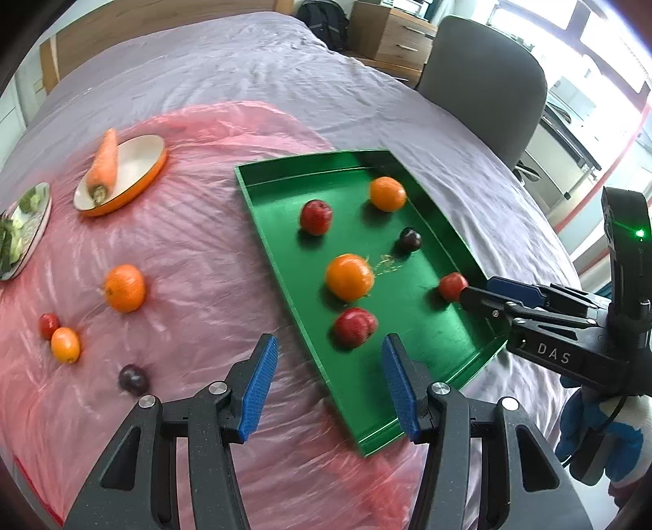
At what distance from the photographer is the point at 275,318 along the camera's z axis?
211 mm

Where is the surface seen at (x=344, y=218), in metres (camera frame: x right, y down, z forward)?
(0.020, -0.065, 0.280)

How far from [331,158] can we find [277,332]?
221 millimetres

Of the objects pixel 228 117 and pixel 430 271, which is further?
pixel 228 117

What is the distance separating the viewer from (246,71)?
0.477 m

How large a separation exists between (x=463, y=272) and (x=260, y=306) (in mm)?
238

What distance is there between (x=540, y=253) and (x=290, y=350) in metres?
0.447

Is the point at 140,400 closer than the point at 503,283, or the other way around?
the point at 140,400

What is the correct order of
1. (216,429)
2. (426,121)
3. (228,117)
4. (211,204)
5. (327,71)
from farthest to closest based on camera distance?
(327,71) → (426,121) → (228,117) → (211,204) → (216,429)

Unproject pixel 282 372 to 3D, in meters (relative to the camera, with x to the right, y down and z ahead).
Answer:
(-0.037, 0.079, 0.191)

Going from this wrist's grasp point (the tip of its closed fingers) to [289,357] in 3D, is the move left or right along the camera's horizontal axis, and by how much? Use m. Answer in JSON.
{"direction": "left", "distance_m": 0.031}

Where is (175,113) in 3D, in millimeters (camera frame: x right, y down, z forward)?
(-249, -264, 289)

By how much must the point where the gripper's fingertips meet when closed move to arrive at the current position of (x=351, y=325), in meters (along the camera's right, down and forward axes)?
(0.019, 0.005, 0.064)

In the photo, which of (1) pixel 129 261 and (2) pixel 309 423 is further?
(1) pixel 129 261

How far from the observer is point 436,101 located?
0.564 m

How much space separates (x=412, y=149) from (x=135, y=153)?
18.63 inches

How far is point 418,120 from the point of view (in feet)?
1.515

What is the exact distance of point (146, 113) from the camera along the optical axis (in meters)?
0.330

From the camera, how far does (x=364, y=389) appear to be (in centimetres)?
19.7

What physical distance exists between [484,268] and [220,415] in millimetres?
338

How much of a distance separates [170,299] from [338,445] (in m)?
0.193

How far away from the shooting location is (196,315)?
195mm

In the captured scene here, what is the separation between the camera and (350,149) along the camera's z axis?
1.155 ft

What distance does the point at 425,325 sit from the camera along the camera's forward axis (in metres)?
0.238

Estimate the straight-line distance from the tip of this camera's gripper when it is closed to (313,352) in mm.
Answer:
48

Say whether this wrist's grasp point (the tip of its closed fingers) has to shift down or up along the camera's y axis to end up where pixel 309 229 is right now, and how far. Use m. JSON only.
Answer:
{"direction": "up", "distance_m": 0.079}

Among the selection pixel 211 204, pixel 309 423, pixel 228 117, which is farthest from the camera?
pixel 228 117
